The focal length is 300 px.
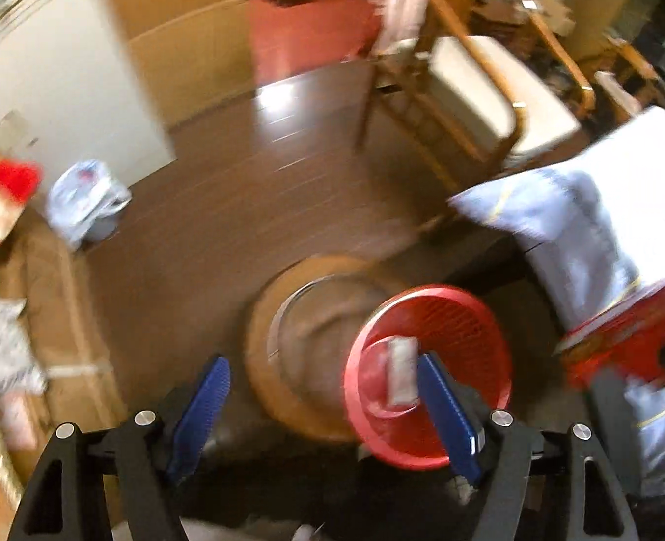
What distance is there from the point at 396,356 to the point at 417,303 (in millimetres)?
88

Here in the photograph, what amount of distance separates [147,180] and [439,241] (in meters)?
1.129

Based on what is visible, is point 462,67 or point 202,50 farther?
point 202,50

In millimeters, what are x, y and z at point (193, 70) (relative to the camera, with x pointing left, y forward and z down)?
(613, 1031, -904)

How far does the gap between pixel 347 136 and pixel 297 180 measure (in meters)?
0.301

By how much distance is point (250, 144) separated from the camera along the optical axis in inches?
43.07

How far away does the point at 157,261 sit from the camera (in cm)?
89.3

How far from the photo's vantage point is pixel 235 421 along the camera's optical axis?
763 millimetres

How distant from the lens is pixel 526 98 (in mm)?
601

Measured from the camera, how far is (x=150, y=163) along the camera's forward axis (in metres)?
0.959

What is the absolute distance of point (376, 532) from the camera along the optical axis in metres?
0.333

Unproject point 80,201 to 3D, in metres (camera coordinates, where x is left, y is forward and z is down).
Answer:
(0.843, 0.736, -0.239)

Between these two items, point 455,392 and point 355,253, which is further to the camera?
point 355,253

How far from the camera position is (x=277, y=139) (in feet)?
3.647

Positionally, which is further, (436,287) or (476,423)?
(436,287)

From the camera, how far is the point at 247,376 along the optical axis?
0.808 metres

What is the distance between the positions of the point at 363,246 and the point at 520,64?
2.793 ft

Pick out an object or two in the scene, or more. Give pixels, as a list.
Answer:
- red package (618,342)
